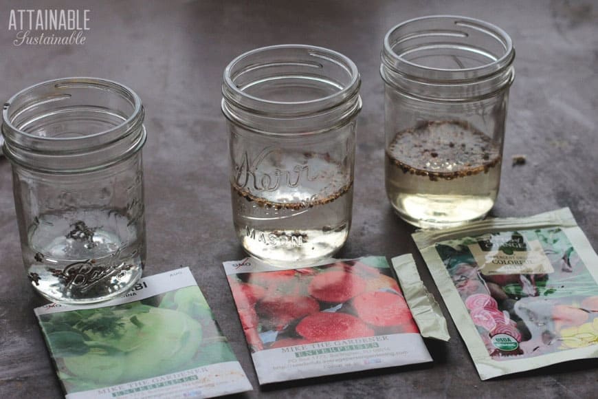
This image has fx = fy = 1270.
<question>In this image, is the glass mason jar @ (292, 150) narrower than 4cm?</question>
<answer>no</answer>
<question>What would the jar rim @ (292, 106) measure tip to tip? Round it.</question>
<answer>approximately 8cm</answer>
<question>Could you estimate how far the jar rim @ (292, 106) is from the camera? Round it.</question>
<answer>approximately 74cm</answer>
<question>real length of the glass mason jar @ (292, 150)? Round it.</question>
<answer>approximately 14cm</answer>
<question>How far is the seed packet @ (323, 318) from me, looking through this camera? Round it.</question>
<answer>approximately 76cm</answer>
